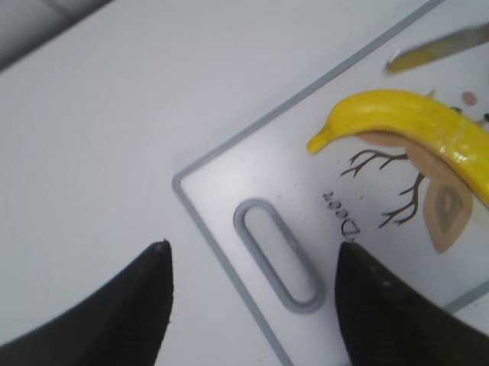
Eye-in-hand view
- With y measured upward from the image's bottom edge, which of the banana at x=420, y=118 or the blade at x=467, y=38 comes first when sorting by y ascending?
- The banana.
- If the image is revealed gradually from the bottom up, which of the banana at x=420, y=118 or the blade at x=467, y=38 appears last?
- The blade.
